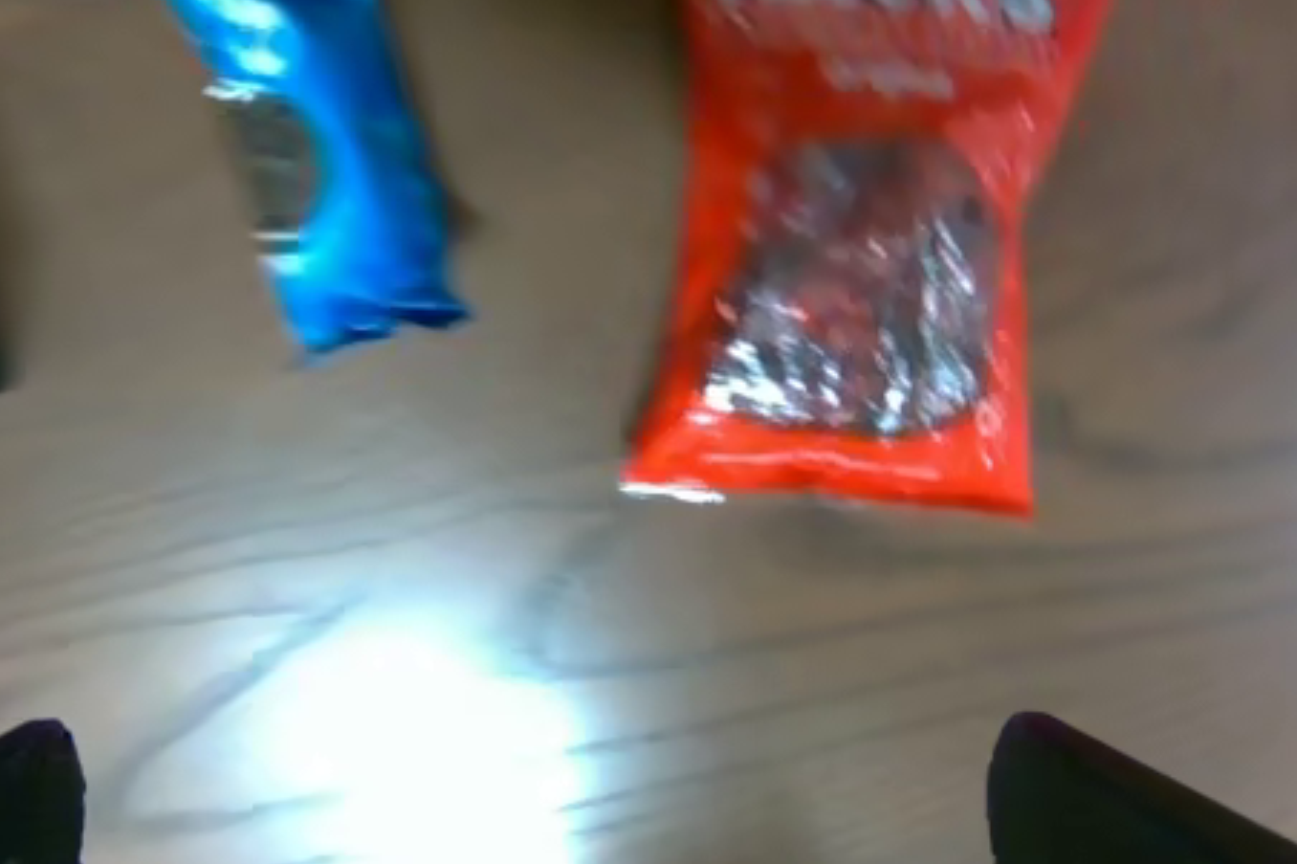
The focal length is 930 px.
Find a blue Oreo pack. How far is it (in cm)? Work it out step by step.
Pixel: (276, 4)
Opposite edges: (246, 150), (402, 92)
Size in pixels = sqrt((402 - 246)^2 + (150 - 92)^2) = 166 px
Physical size ≈ 4.0 cm
Distance = focal length * physical size / size in pixels = 930 * 4.0 / 166 = 22.4 cm
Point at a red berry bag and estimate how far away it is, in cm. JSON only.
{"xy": [888, 53], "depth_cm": 22.4}
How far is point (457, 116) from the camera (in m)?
0.25
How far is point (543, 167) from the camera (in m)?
0.26
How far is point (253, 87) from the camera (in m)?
0.21
